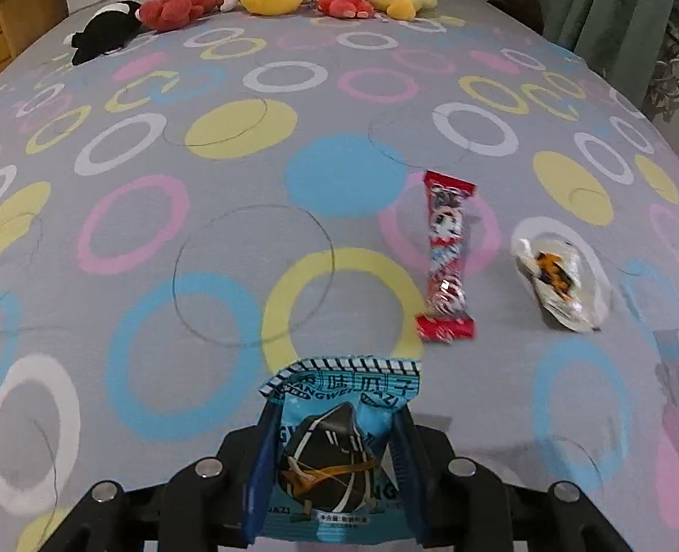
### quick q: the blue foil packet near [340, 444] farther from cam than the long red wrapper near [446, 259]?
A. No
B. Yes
A

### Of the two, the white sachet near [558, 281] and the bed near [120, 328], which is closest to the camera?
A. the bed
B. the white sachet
A

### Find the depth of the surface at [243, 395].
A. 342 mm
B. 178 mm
B

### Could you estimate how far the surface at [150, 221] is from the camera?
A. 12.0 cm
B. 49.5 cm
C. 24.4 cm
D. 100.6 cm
C

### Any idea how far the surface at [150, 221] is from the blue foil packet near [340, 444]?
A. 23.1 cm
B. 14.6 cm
A

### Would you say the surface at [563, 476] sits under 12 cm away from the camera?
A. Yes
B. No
B

